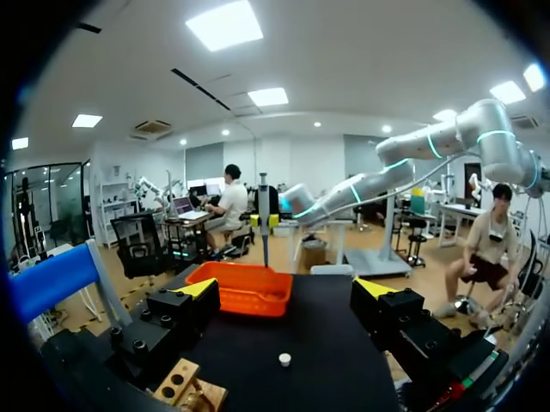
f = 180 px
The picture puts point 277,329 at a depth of 0.4 metres.
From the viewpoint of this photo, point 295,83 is 2.3 metres away.
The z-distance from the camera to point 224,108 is 3.0 metres.
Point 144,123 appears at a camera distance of 2.6 metres.
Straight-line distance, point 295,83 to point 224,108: 1.5 metres.
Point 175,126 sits 3.3 metres from the camera.
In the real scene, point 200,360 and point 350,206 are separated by 0.6 metres, point to point.
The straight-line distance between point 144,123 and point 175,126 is 0.8 metres.
